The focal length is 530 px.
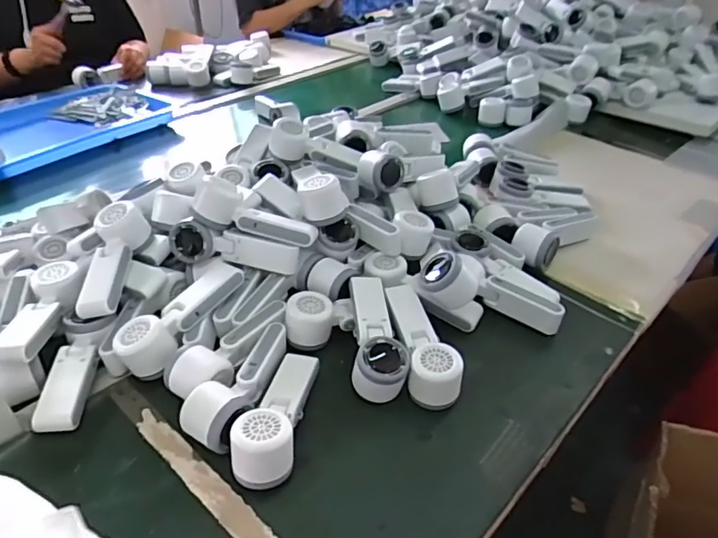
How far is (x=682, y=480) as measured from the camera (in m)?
0.855

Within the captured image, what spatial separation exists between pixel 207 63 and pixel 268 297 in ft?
3.419

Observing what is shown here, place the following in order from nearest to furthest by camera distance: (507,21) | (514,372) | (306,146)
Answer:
(514,372)
(306,146)
(507,21)

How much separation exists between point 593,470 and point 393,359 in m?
0.910

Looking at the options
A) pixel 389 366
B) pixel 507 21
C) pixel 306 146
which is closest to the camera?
pixel 389 366

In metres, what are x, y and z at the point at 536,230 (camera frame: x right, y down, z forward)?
(0.258, -0.056, 0.776)

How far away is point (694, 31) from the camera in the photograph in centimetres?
134.0

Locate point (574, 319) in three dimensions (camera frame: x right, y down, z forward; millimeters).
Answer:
(295, 69, 732)

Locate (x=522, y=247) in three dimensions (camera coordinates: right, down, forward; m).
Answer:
(0.235, -0.031, 0.769)

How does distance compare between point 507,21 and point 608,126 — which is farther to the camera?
point 507,21

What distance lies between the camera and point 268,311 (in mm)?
670

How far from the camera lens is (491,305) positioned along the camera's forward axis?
28.27 inches

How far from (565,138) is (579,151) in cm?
6.0

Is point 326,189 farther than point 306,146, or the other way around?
point 306,146

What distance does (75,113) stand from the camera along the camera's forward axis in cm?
128.5

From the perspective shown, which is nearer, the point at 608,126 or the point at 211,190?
the point at 211,190

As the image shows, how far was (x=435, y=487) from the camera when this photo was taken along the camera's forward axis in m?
0.519

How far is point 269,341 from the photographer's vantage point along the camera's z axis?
61.5 centimetres

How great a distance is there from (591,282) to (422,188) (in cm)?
31.6

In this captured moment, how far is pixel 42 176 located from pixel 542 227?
0.955m

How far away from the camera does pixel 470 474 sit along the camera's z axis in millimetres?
528

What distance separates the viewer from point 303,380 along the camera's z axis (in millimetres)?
590

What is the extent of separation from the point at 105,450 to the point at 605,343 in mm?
605
